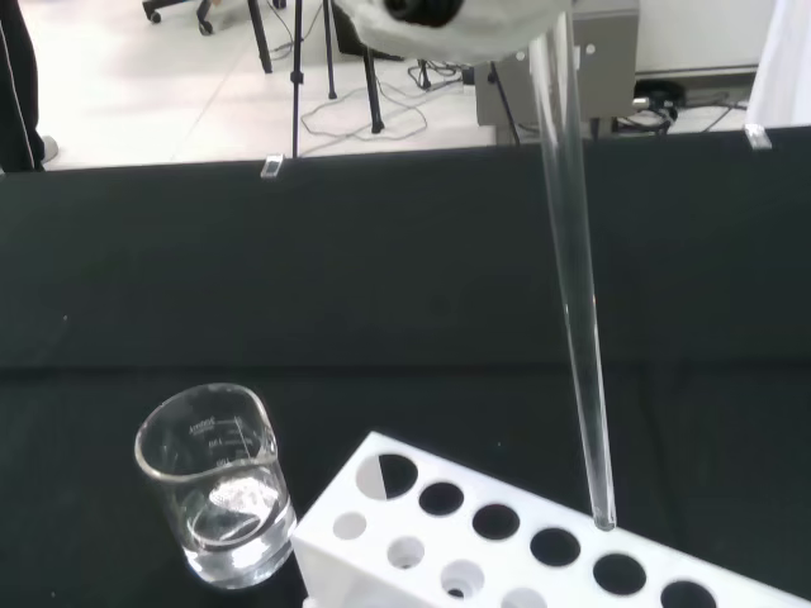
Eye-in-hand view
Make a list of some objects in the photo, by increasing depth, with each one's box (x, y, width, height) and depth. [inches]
1. white test tube rack: [293, 433, 518, 175]; 13.8 in
2. glass beaker: [134, 384, 163, 205]; 17.9 in
3. black tripod: [290, 0, 94, 158]; 74.3 in
4. gray metal box: [475, 0, 165, 125]; 83.7 in

